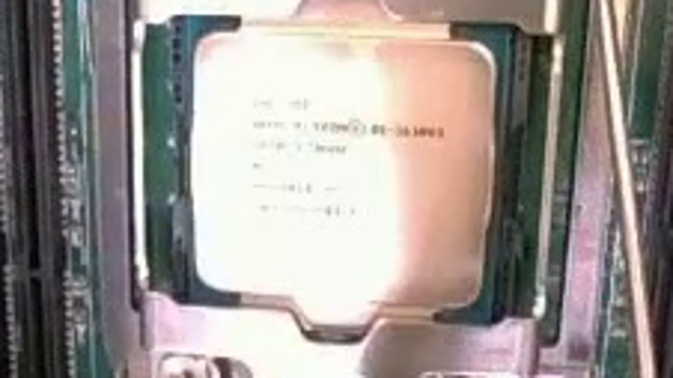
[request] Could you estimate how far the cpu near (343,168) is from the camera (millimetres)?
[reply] 167
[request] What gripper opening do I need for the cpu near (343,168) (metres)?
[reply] 0.044
